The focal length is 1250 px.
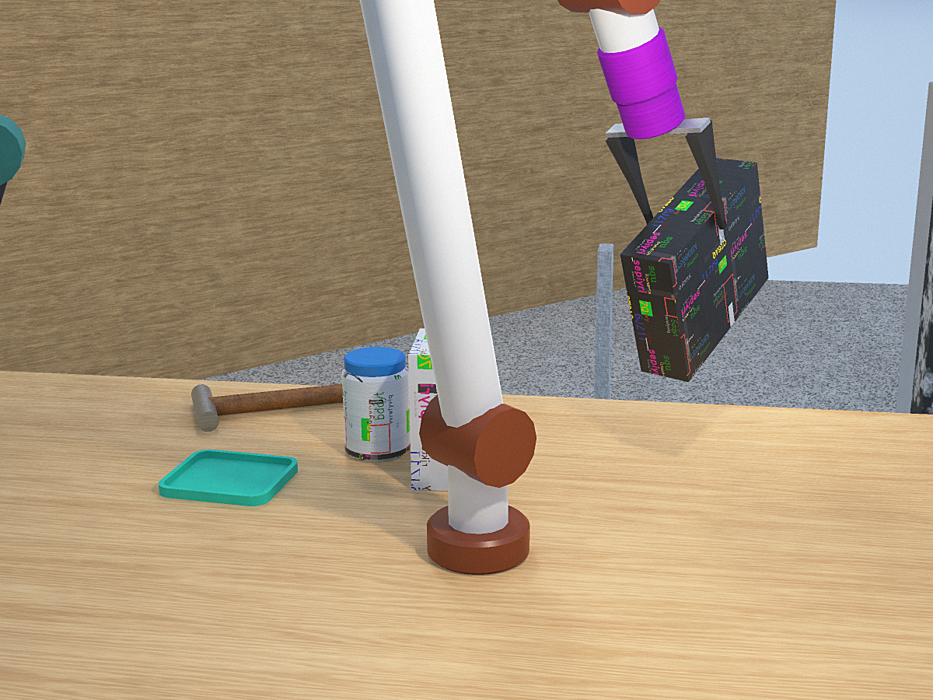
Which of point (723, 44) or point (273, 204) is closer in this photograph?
point (273, 204)

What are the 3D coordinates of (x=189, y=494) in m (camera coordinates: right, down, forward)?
(-0.305, 0.159, 1.379)

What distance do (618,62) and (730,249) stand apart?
0.256 m

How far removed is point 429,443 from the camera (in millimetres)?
1217

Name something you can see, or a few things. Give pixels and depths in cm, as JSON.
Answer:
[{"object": "jar", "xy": [375, 404], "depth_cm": 145.0}, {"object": "hammer", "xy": [258, 401], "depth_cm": 163.1}]

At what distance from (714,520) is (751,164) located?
0.387 metres

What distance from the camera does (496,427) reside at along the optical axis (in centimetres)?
117.1

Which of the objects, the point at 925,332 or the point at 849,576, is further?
the point at 925,332

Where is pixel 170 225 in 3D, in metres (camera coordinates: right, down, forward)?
(-1.037, -0.435, 4.393)

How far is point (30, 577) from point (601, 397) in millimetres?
2929

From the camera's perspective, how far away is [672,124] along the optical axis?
49.44 inches

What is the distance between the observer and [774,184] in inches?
245.25

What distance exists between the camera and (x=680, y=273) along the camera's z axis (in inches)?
49.97

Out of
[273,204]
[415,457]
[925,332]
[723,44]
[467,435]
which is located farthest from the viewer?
[723,44]

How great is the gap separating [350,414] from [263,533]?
21.6 centimetres

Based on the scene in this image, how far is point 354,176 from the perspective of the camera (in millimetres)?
4788

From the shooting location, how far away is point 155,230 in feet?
14.315

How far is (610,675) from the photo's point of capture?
40.95 inches
